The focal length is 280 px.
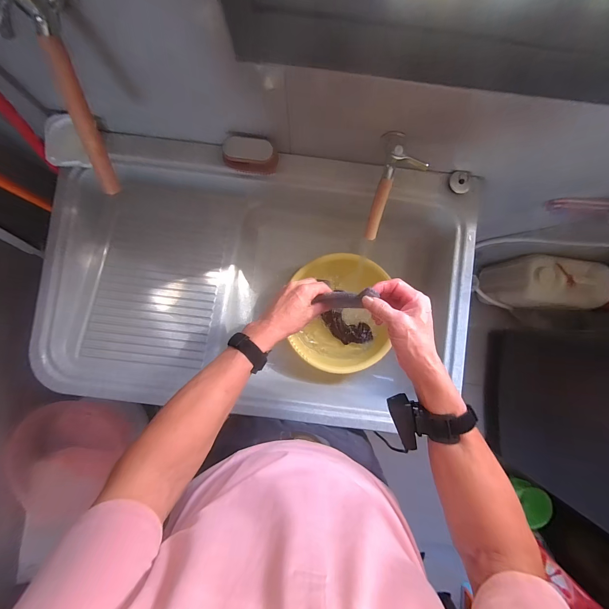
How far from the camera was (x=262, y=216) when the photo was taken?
2.356 ft

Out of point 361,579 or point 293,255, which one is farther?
point 293,255

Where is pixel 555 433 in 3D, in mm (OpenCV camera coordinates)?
(892, 458, 998)

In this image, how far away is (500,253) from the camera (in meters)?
1.171

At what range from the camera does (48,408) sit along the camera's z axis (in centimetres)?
84.9

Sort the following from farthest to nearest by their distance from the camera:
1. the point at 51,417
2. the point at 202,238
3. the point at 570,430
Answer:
1. the point at 570,430
2. the point at 51,417
3. the point at 202,238

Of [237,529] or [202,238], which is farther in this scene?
[202,238]

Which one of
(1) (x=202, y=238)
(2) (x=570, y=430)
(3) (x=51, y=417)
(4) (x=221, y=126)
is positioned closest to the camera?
(4) (x=221, y=126)

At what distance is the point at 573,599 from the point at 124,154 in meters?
1.978

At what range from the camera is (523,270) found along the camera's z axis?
44.00 inches

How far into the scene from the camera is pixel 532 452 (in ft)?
3.496

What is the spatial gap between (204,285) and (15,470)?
2.832ft

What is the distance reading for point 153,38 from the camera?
409 millimetres

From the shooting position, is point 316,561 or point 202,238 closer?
point 316,561

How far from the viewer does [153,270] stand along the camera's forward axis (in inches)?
25.98

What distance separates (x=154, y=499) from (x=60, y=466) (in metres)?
0.980

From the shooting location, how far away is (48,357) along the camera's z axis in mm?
585

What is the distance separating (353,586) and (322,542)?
0.131ft

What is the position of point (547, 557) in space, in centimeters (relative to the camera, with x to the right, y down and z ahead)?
(96.3, 99.9, 111.0)

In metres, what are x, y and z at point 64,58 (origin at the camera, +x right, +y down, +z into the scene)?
(-0.295, -0.302, 0.344)

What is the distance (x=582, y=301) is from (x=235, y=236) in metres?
1.216

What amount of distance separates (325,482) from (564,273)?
3.842 feet

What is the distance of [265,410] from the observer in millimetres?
569
